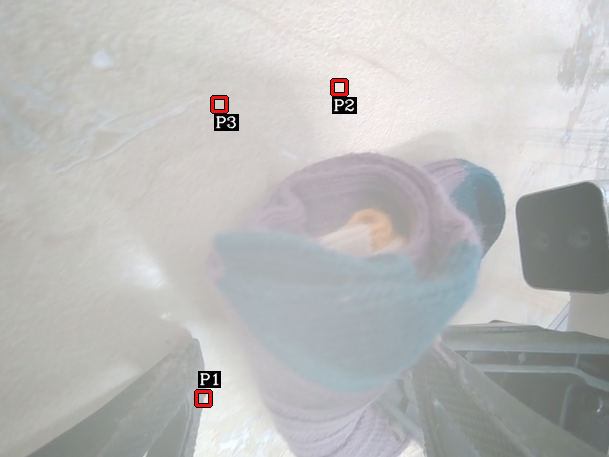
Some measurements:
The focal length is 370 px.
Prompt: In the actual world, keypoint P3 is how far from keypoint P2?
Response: 1.6 inches

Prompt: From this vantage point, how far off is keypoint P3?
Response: 3.4 inches

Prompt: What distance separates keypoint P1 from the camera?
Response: 3.7 inches

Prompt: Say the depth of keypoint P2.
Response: 4.3 inches

